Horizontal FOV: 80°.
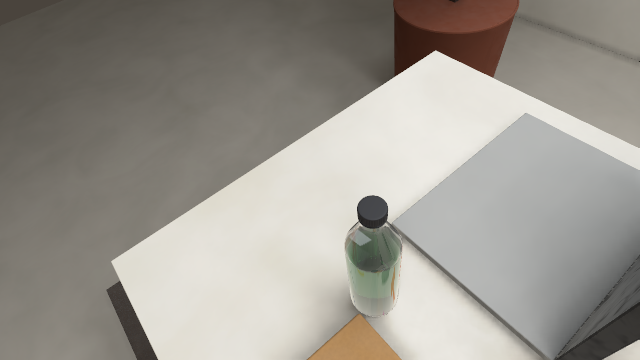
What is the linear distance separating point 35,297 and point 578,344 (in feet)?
5.963

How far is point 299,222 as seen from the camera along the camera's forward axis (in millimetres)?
715

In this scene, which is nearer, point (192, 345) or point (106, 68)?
point (192, 345)

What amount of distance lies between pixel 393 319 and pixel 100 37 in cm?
308.0

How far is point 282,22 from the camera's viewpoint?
8.628ft

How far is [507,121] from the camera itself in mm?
813

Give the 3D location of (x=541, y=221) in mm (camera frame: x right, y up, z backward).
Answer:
(374, -70, -642)

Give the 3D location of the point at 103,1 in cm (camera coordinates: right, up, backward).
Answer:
(-181.2, 149.4, -318.2)

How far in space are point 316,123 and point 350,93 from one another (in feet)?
0.931

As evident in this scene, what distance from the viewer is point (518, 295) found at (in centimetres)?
57.1

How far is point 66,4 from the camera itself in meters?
3.231

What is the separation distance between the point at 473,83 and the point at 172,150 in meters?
1.545

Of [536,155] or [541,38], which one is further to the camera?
[541,38]

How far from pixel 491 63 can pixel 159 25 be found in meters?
2.327

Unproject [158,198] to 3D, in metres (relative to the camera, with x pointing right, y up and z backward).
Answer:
(-0.751, -0.086, -1.768)

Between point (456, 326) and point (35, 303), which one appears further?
point (35, 303)

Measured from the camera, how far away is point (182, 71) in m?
2.398

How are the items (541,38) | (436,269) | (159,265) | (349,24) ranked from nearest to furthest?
(436,269) < (159,265) < (541,38) < (349,24)

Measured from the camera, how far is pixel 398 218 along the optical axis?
67.8 centimetres

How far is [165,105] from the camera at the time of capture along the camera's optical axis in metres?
2.200

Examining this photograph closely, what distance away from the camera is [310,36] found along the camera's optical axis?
8.129 ft

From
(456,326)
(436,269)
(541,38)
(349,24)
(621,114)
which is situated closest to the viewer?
(456,326)

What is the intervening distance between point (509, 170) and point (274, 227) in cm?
45.4
